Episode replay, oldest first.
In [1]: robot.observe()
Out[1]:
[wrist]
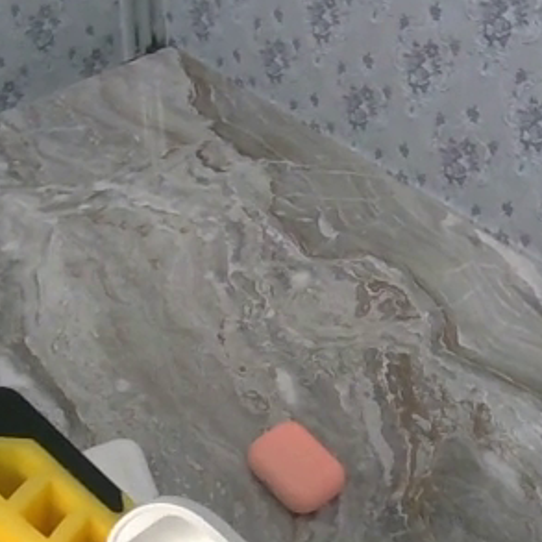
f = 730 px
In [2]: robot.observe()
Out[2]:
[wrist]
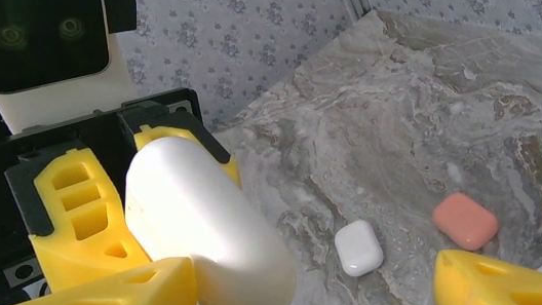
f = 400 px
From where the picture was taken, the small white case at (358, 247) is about 0.415 metres away.
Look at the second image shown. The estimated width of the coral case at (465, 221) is 0.057 metres.
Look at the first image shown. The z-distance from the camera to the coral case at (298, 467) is 0.447 metres.
